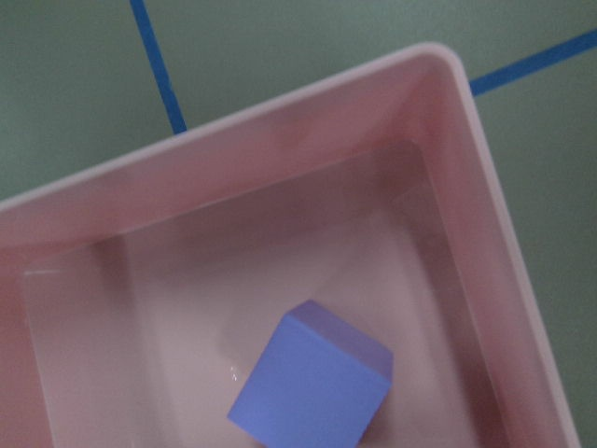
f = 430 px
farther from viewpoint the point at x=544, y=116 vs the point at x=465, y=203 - the point at x=544, y=116
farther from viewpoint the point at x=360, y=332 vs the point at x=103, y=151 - the point at x=103, y=151
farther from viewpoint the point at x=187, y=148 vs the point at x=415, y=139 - the point at x=415, y=139
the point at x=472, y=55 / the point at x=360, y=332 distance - 19.2 cm
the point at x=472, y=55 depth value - 27.9 cm
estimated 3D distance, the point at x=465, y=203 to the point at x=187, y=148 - 13.2 cm
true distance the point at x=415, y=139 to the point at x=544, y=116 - 8.0 cm
